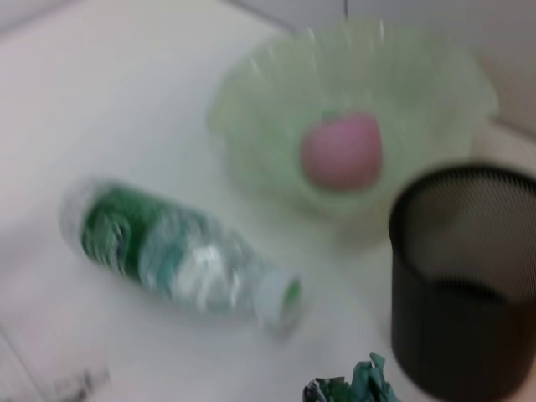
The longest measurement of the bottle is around 18 cm.
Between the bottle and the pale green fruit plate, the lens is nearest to the bottle.
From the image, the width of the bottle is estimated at 6 cm.
